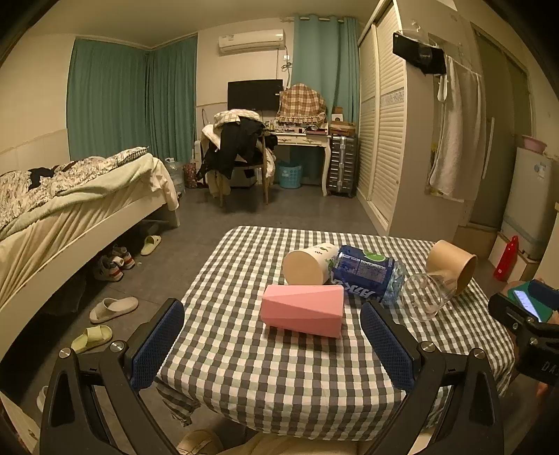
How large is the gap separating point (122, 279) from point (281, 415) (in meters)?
1.28

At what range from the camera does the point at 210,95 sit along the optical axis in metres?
2.48

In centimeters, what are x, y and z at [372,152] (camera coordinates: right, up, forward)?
(96.4, 83.3, 176.5)

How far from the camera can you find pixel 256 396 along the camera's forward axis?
0.18 metres

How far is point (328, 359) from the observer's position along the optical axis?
8.53 inches

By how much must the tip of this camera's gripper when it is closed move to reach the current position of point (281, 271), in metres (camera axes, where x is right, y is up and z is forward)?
(0.017, -0.020, 0.242)

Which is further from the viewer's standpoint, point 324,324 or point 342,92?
point 342,92

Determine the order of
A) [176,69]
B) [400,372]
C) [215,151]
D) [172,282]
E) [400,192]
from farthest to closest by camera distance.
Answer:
[176,69] → [215,151] → [400,192] → [172,282] → [400,372]

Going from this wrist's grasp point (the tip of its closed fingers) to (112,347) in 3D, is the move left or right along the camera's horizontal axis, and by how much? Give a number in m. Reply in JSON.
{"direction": "left", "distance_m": 0.063}

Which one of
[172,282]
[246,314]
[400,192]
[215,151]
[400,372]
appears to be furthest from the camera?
[215,151]

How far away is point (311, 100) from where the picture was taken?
7.222 feet

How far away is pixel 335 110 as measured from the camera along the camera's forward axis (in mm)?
2266

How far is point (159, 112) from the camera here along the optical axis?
2.71 m

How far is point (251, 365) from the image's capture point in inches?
8.30

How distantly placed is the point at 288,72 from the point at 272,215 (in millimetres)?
1963

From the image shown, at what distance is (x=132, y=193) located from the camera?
3.674 feet

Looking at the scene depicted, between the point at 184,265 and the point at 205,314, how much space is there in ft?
3.49

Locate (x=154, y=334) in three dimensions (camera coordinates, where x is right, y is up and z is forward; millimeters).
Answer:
(-49, -39, 74)

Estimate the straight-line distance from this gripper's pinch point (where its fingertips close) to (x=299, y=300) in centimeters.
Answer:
11.6

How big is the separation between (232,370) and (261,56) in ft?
10.47

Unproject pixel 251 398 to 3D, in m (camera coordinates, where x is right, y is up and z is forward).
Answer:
(-0.021, -0.163, 0.177)

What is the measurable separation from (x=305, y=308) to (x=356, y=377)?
0.10 metres

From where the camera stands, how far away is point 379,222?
5.171ft

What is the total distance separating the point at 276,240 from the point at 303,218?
1.46m

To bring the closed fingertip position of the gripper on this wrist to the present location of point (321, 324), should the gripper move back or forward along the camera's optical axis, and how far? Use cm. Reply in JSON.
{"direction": "forward", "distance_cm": 9.4}

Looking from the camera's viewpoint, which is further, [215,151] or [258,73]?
[258,73]

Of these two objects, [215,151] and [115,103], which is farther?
[115,103]
